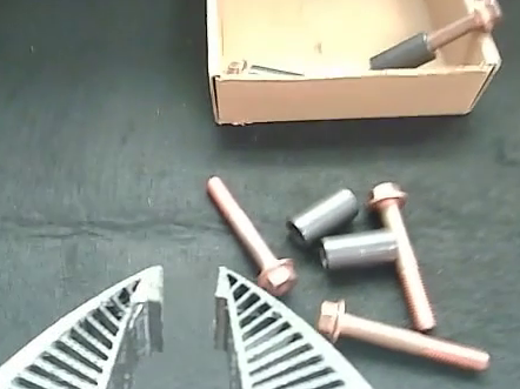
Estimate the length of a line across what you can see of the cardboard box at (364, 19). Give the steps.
Actual span ≈ 15.0 cm
Endpoints: (206, 23), (500, 16)
Span in pixels = √((500 − 206)² + (23 − 16)²) = 294 px
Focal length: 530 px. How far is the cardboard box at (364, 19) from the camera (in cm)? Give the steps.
Distance from the camera = focal length × actual span / span in pixels = 530 × 15.0 / 294 = 27.0 cm
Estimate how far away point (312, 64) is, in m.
0.32
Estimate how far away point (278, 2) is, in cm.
34.7
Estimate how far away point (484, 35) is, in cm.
27.7
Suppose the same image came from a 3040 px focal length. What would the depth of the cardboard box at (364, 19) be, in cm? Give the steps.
Distance from the camera = focal length × actual span / span in pixels = 3040 × 15.0 / 294 = 155.1 cm
